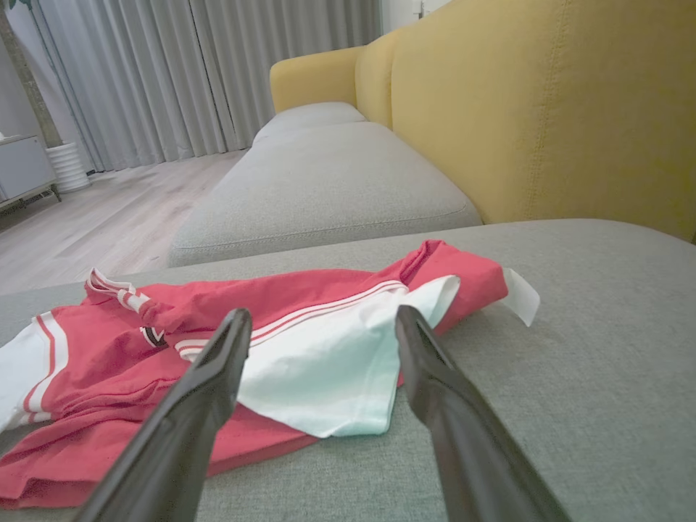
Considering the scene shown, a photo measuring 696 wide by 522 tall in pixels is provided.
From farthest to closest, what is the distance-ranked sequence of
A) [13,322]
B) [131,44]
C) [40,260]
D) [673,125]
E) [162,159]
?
[162,159]
[131,44]
[40,260]
[673,125]
[13,322]

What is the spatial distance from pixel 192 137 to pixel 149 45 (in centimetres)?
79.4

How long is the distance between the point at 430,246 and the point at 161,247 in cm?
146.7

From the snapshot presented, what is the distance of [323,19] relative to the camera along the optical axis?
3.11 m

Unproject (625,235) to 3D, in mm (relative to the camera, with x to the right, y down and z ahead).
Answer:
(289, -25, 393)

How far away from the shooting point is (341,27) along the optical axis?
3.15 m

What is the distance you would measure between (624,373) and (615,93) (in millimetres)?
415

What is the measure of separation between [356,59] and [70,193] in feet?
8.04

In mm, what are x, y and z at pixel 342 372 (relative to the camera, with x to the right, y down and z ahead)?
(-3, 64, 201)

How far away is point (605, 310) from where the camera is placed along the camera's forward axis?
26.7cm

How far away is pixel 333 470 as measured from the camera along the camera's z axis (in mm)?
170

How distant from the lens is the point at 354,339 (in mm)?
203

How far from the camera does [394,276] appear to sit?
10.95 inches

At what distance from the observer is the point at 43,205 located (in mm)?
2498

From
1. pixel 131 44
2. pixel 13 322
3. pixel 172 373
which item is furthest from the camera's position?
pixel 131 44

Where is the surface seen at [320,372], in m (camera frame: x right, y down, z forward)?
(-0.016, 0.063, 0.197)

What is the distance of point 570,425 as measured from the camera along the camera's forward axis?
18.5 centimetres

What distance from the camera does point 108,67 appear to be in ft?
10.10

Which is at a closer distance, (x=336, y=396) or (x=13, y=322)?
(x=336, y=396)

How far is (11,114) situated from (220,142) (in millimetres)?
1607

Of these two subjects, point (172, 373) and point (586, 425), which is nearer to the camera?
point (586, 425)

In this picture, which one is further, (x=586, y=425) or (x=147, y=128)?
(x=147, y=128)

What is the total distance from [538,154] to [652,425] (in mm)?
430
